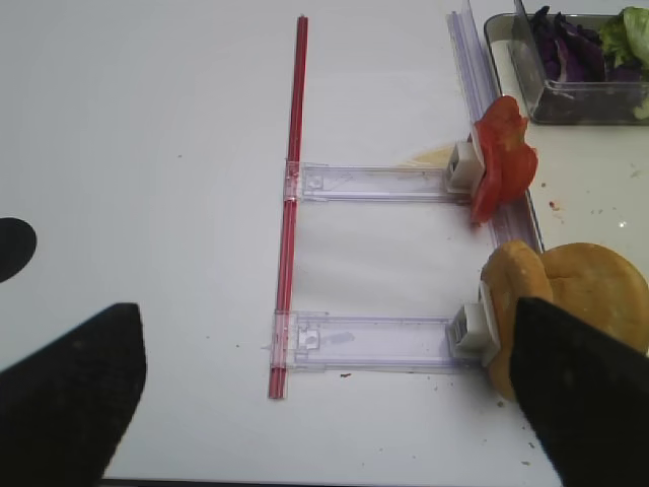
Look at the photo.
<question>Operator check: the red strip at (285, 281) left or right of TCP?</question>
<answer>Left.</answer>
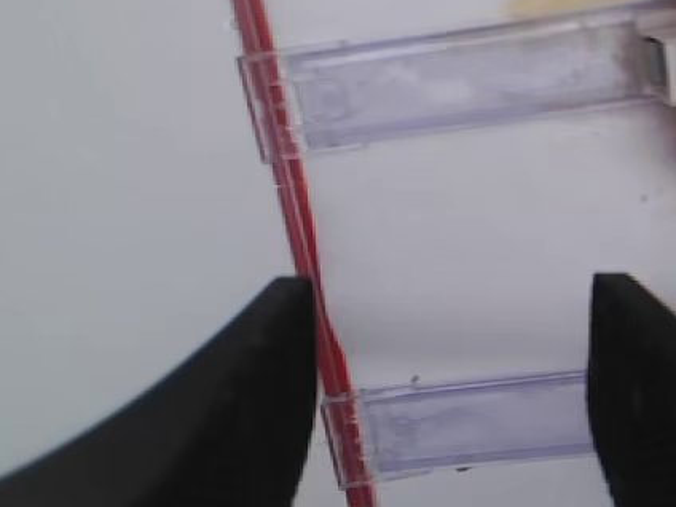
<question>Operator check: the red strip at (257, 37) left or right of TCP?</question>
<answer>Left.</answer>
